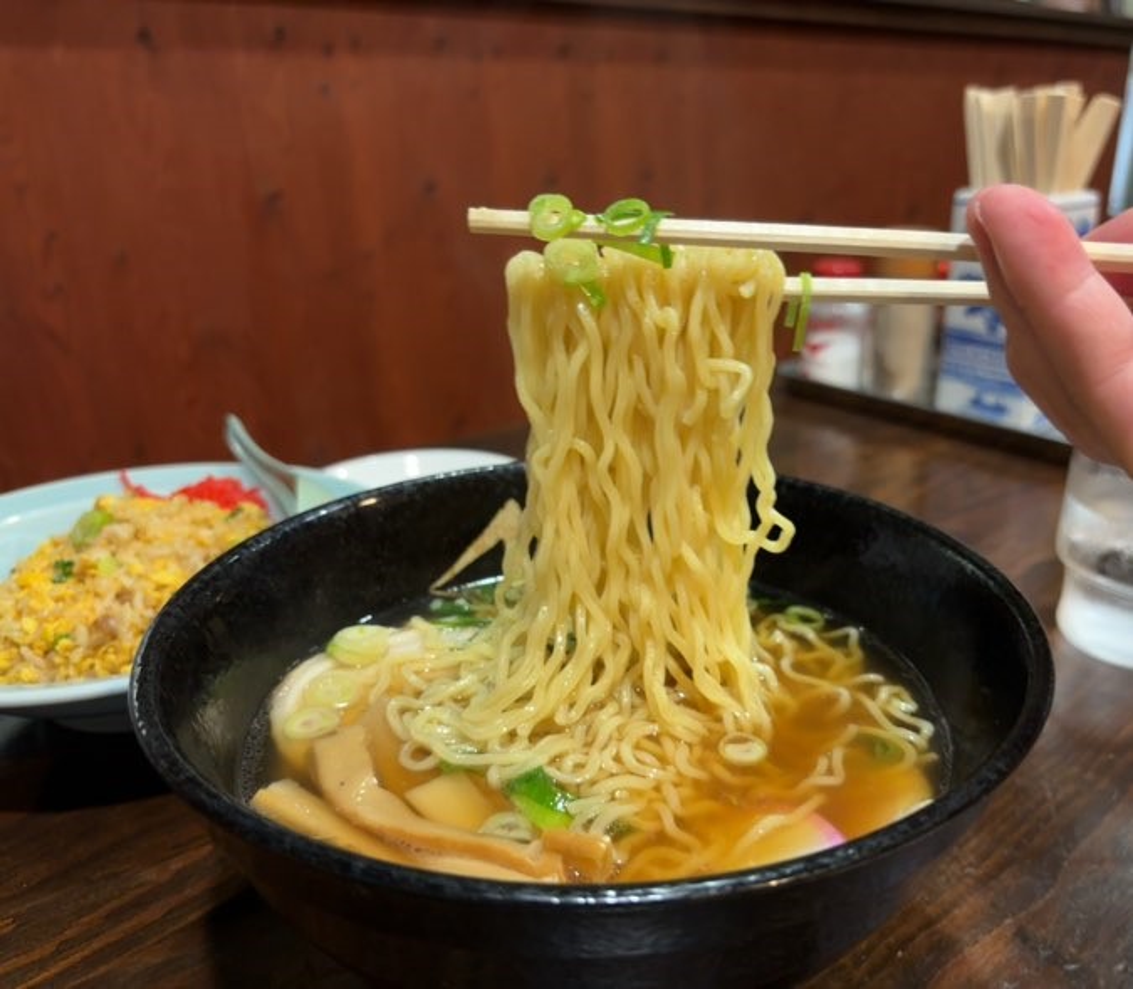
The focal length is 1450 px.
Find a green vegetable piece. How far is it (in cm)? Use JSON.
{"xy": [541, 800], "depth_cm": 32.4}
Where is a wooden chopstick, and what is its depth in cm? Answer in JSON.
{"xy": [892, 291], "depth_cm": 35.2}
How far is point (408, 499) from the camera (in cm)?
38.7
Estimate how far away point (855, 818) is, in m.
0.32
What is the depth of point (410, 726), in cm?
34.9
